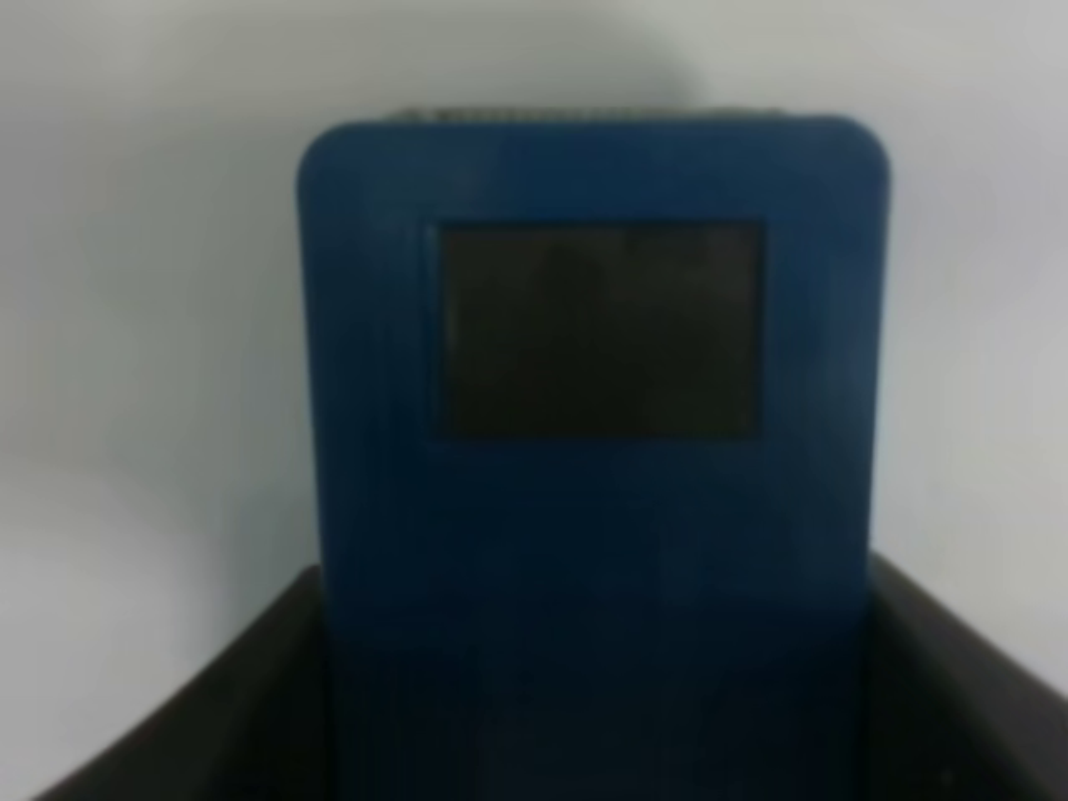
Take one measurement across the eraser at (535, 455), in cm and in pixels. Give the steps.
Actual size ≈ 5.2 cm
Edges: (317, 455), (871, 455)
Size in pixels = 871 - 317 = 554 px
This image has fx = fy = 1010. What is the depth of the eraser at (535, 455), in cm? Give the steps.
Depth = focal length * actual size / size in pixels = 1010 * 5.2 / 554 = 9.5 cm
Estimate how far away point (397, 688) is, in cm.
9.9
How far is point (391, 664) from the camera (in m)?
0.099
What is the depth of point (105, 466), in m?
0.139
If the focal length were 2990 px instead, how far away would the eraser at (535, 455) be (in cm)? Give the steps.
Depth = focal length * actual size / size in pixels = 2990 * 5.2 / 554 = 28.1 cm
